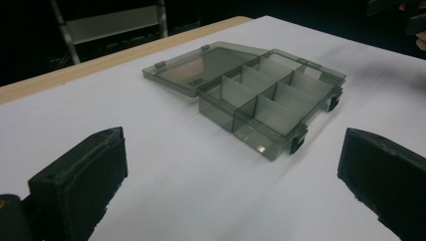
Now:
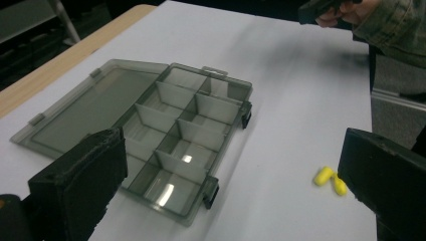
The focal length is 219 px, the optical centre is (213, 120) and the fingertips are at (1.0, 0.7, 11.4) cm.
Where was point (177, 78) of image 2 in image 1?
[273, 62]
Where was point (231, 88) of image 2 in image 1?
[323, 78]
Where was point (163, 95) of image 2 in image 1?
[262, 68]
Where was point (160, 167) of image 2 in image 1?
[252, 116]
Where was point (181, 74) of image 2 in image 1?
[279, 58]
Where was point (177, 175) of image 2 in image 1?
[265, 125]
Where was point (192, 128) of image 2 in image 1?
[289, 90]
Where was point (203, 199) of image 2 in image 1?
[292, 140]
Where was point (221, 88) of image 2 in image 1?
[313, 77]
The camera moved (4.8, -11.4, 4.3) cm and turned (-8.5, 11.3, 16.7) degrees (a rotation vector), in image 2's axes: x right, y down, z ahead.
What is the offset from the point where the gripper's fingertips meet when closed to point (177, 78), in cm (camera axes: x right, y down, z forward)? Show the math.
In image 1: (273, 62)
Lens distortion: small
Corrected for the turn = (273, 62) rotated by (8.5, -11.3, -16.7) degrees = (207, 19)
Parallax in y = 19 - 78 = -59 px
Pixels from centre = 19 - 120 = -101 px
Depth = (focal length × move down - pixels from centre × move ahead) / parallax = (219 × (-11.4) - (-101) × 4.3) / (-59) = (-2496.6 - (-434.3)) / (-59) = -2062.3 / (-59) = 35.0 cm
Right of the camera = (x - centre x) × depth / focal length = (177 - 213) × 35.0 / 219 = -5.8 cm
Down from the camera = (y - centre y) × depth / focal length = (78 - 120) × 35.0 / 219 = -6.7 cm
From the fingertips = (right, down, depth) - fingertips = (-5.8, -6.7, 35.0) - (1.0, 0.7, 11.4) = (-6.8, -7.4, 23.6) cm
Would closing now pinch that exact spot? no
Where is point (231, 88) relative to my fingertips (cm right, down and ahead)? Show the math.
In image 1: (323, 78)
Lens distortion: small
Corrected for the turn = (323, 78) rotated by (8.5, -11.3, -16.7) degrees = (257, 24)
Parallax in y = 24 - 88 = -64 px
Pixels from centre = 24 - 120 = -96 px
Depth = (focal length × move down - pixels from centre × move ahead) / parallax = (219 × (-11.4) - (-96) × 4.3) / (-64) = (-2496.6 - (-412.8)) / (-64) = -2083.8 / (-64) = 32.6 cm
Right of the camera = (x - centre x) × depth / focal length = (231 - 213) × 32.6 / 219 = 2.7 cm
Down from the camera = (y - centre y) × depth / focal length = (88 - 120) × 32.6 / 219 = -4.8 cm
From the fingertips = (right, down, depth) - fingertips = (2.7, -4.8, 32.6) - (1.0, 0.7, 11.4) = (1.7, -5.5, 21.2) cm
Would closing now pinch that exact spot? no
